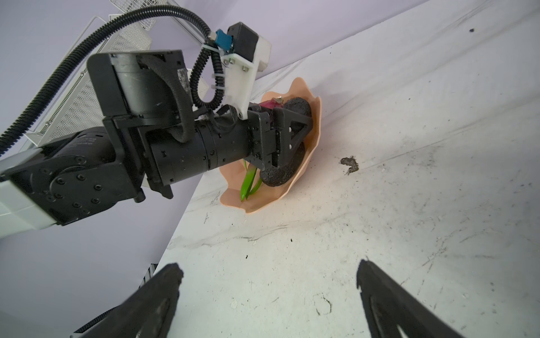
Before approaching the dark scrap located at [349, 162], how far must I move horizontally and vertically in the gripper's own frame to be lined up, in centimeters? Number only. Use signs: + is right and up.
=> [12.0, -3.2]
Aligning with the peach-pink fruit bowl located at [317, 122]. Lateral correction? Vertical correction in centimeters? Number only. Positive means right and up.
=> [7.4, 1.4]
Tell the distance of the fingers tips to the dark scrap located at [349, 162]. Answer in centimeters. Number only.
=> 22.5
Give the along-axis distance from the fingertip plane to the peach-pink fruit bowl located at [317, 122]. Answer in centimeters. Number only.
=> 22.1
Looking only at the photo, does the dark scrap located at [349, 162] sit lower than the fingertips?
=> no
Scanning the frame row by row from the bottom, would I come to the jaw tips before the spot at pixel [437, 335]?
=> no
